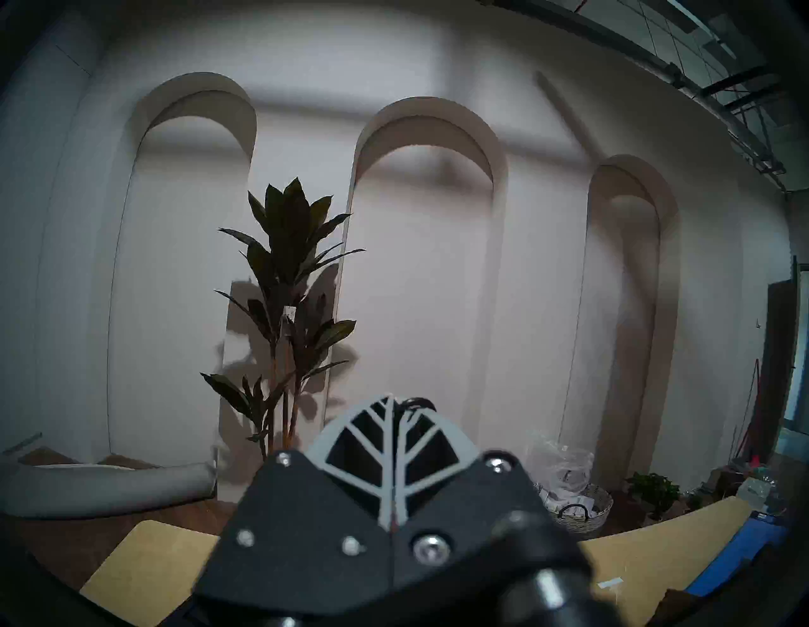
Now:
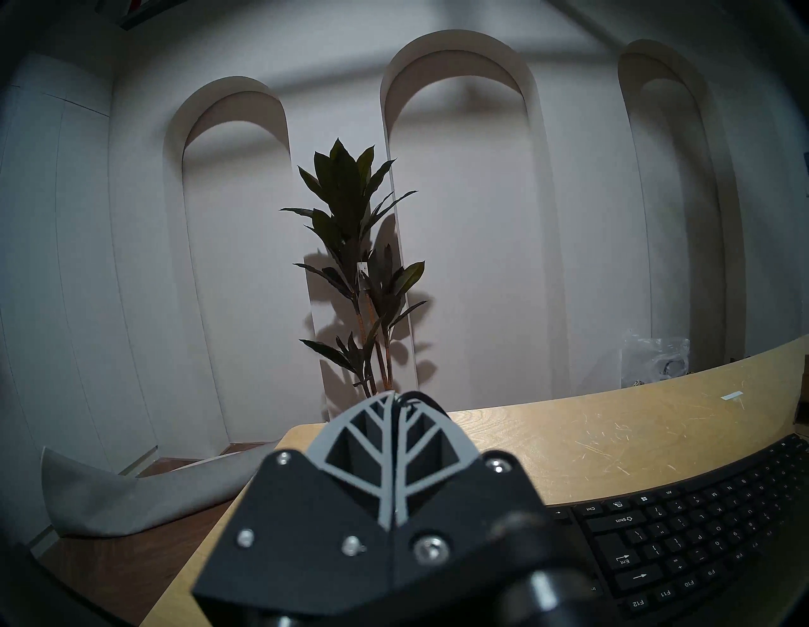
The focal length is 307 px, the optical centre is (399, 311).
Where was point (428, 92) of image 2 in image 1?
[405, 153]
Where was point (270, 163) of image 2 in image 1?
[229, 171]
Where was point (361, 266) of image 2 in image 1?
[288, 310]
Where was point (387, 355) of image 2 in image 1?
[294, 407]
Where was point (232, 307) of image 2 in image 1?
[143, 311]
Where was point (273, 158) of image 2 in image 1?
[234, 167]
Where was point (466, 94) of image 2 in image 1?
[441, 166]
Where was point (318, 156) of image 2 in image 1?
[271, 189]
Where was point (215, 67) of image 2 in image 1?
[203, 59]
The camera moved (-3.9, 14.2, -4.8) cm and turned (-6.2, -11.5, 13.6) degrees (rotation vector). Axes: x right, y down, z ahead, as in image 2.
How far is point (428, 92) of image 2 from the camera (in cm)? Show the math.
Match in image 1: (405, 153)
Lens distortion: too large to triangulate
Depth by eye ~ 160.0 cm
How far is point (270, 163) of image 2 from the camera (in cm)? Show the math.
Match in image 1: (229, 171)
Lens distortion: too large to triangulate
Depth by eye ~ 169.6 cm
